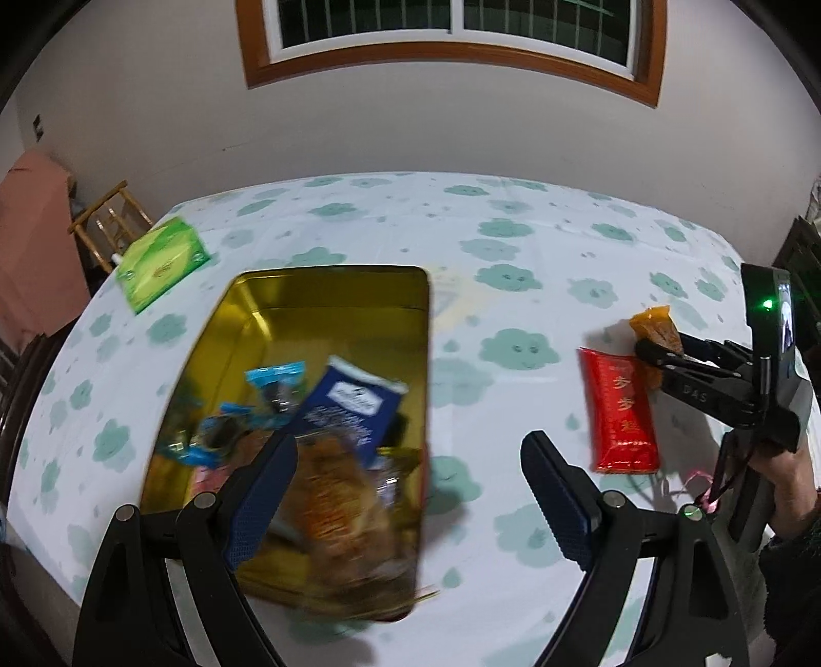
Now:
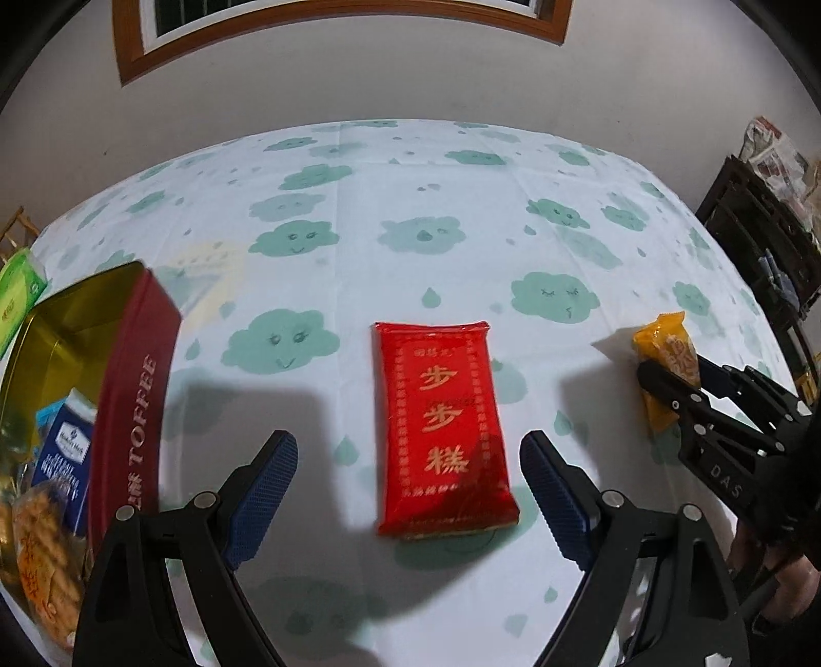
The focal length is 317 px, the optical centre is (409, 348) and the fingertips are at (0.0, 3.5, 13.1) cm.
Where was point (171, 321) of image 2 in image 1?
[429, 321]
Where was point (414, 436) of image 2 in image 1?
[614, 412]
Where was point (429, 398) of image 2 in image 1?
[619, 393]
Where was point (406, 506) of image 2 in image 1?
[613, 450]
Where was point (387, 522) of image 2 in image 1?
[602, 461]
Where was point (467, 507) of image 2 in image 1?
[639, 455]
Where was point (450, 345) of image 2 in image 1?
[624, 365]
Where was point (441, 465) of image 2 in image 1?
[628, 429]
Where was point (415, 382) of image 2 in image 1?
[611, 384]
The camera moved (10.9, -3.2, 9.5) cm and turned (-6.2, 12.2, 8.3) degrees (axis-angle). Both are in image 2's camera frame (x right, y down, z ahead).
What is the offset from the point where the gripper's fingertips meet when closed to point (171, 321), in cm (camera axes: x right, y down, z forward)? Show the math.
Match in image 1: (429, 321)
Lens distortion: too large to triangulate
Depth ≈ 16.0 cm
Right of the camera ≈ -15.2 cm
Down from the camera ≈ -1.7 cm
From the fingertips = (right, down, depth) - fingertips = (-15.2, -1.7, 16.0) - (0.0, 3.5, 13.1) = (-15.2, -5.2, 2.9) cm
Would the fingertips close on that exact spot? no
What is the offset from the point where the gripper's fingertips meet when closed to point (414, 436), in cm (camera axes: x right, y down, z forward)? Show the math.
Match in image 1: (614, 412)
Lens distortion: too large to triangulate
Depth ≈ 13.2 cm
Right of the camera = (x - centre x) × depth / focal length = (414 - 409) × 13.2 / 317 = 0.2 cm
Down from the camera = (y - centre y) × depth / focal length = (436 - 348) × 13.2 / 317 = 3.7 cm
From the fingertips = (right, down, depth) - fingertips = (0.2, 3.7, 13.2) - (0.0, 3.5, 13.1) = (0.2, 0.2, 0.1) cm
Would the fingertips close on that exact spot? yes
